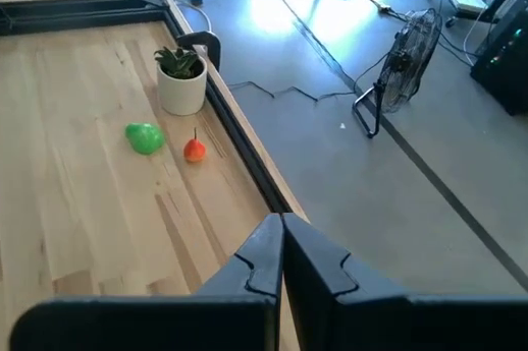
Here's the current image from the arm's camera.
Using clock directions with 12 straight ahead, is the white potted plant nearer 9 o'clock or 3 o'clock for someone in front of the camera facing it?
3 o'clock
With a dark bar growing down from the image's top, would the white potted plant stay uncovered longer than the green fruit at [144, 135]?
no
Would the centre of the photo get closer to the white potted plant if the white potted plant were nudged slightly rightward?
yes
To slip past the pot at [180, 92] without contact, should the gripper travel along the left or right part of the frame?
right
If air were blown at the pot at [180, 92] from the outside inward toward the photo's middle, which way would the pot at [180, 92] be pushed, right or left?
right
